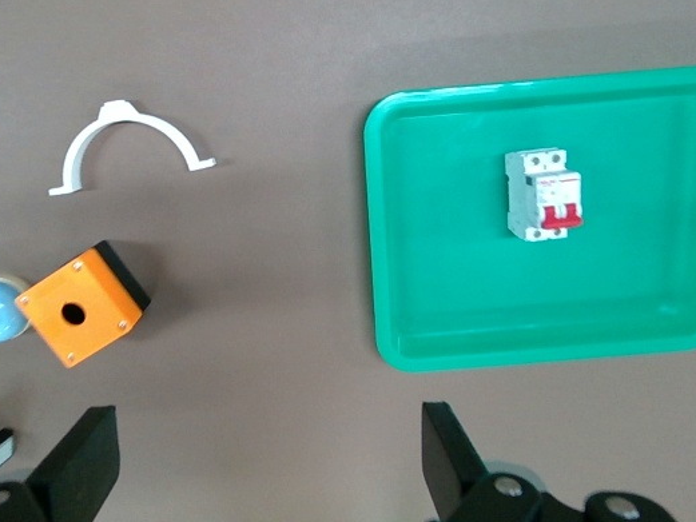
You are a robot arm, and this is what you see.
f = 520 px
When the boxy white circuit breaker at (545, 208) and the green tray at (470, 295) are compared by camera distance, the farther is the green tray.
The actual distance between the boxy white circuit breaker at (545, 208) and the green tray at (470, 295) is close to 12.4 centimetres.
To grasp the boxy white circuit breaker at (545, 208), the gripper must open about 6.0 centimetres.
